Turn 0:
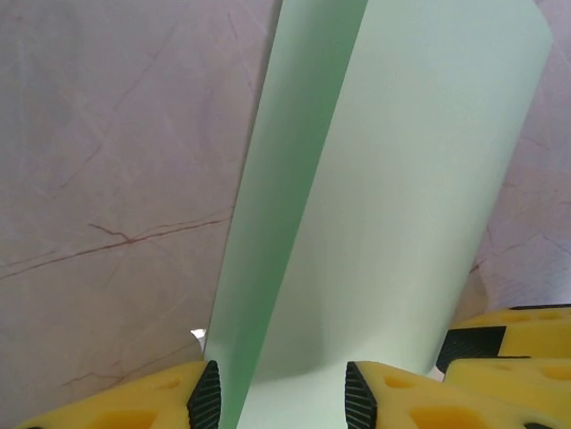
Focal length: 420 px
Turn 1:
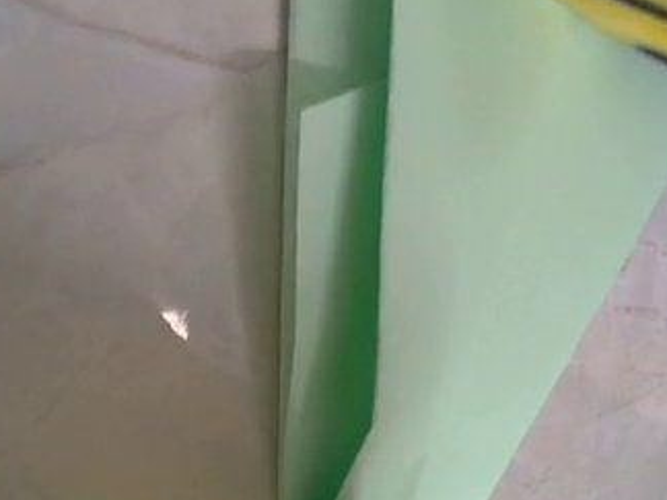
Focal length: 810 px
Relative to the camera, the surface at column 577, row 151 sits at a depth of 10.9 centimetres.
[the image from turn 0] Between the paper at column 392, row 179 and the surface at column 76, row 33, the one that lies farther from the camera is the paper at column 392, row 179.
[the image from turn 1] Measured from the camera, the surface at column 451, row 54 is 8.6 centimetres away.
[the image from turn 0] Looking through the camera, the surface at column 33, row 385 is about 7.3 centimetres away.
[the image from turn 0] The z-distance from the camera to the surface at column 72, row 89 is 6.4 centimetres.
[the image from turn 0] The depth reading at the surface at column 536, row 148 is 15.4 centimetres.
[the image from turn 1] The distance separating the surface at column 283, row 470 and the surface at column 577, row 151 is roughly 5.8 centimetres.
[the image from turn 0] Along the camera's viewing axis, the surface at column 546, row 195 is 16.9 centimetres out.
